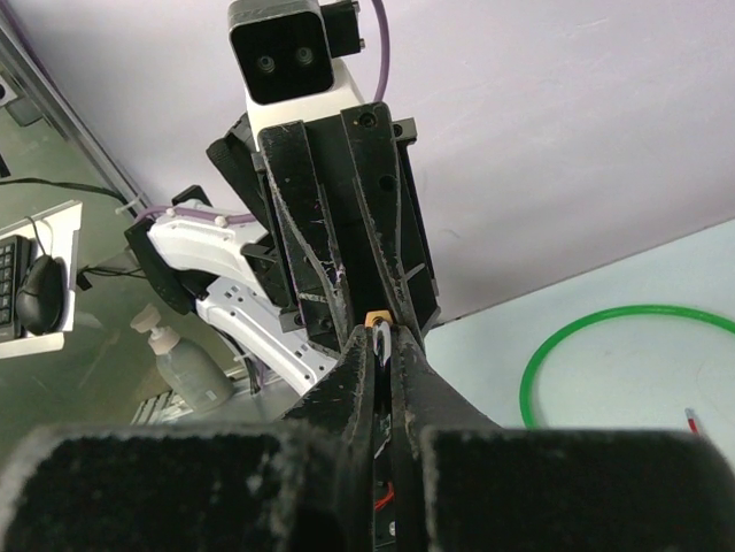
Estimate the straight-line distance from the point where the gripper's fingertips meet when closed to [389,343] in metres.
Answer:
0.02

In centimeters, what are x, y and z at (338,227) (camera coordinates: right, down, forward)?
(-1.3, -2.2, 22.3)

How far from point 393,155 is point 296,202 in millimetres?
46

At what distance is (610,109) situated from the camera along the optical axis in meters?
0.69

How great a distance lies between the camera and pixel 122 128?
71.0 cm

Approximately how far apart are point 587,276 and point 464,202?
220 millimetres

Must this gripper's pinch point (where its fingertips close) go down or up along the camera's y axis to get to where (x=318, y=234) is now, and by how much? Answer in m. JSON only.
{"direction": "up", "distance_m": 0.034}

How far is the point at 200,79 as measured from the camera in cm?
67.5

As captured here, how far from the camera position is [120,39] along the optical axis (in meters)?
0.65

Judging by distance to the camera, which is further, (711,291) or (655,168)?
(655,168)

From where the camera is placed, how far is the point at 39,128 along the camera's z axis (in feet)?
2.28

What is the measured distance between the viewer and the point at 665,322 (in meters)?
0.61

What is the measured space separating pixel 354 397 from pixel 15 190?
0.87 m

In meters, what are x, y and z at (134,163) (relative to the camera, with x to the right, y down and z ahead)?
(-0.342, -0.165, 0.739)

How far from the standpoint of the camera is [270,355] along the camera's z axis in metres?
0.54

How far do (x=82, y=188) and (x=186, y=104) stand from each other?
20.2 centimetres

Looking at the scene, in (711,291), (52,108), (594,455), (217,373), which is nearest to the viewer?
(594,455)

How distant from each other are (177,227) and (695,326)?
607mm

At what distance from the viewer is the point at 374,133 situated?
0.21m

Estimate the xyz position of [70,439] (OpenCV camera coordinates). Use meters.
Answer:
(-0.021, 0.012, 0.035)

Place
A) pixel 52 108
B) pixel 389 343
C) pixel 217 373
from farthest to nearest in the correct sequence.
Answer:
pixel 217 373, pixel 52 108, pixel 389 343

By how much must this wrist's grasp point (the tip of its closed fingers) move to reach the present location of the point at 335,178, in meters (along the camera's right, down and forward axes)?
(-0.019, -0.061, 0.073)

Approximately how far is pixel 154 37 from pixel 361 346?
0.68 meters

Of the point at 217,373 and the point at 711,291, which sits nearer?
the point at 711,291

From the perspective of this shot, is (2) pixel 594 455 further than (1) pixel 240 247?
No

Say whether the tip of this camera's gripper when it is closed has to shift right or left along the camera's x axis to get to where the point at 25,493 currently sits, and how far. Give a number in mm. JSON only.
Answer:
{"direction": "left", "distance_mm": 28}

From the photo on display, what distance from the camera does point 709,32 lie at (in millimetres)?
636
